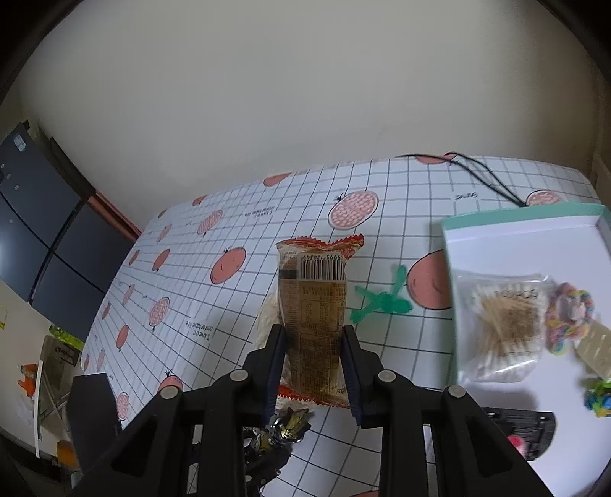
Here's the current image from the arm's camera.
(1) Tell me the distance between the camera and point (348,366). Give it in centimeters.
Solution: roughly 9.3 centimetres
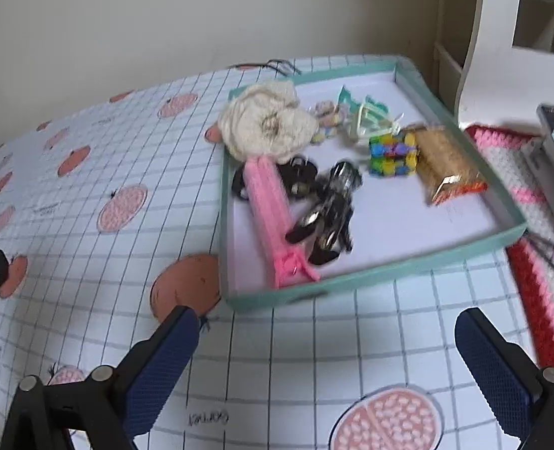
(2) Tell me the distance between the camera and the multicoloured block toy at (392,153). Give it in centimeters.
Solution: roughly 23.7 centimetres
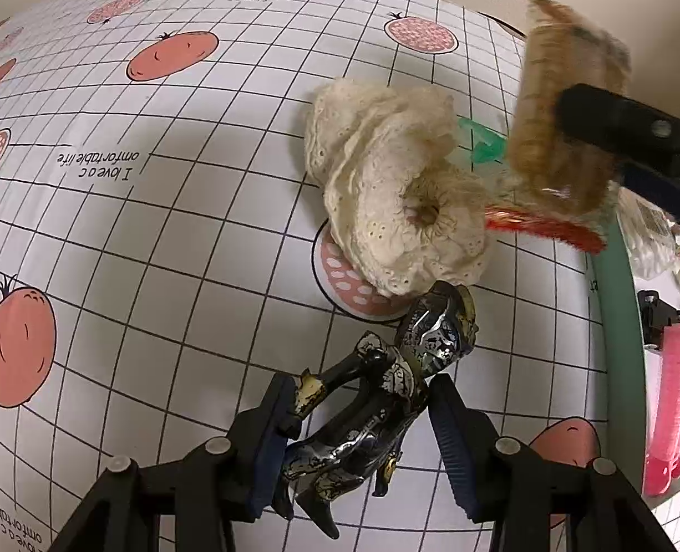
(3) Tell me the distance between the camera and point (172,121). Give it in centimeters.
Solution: roughly 18.0 centimetres
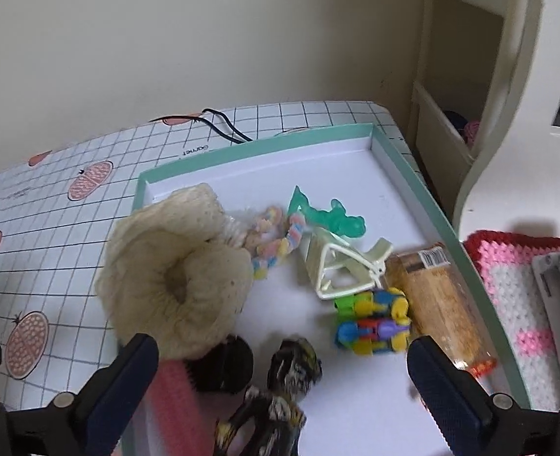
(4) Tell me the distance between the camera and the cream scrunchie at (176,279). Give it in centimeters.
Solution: roughly 15.3 centimetres
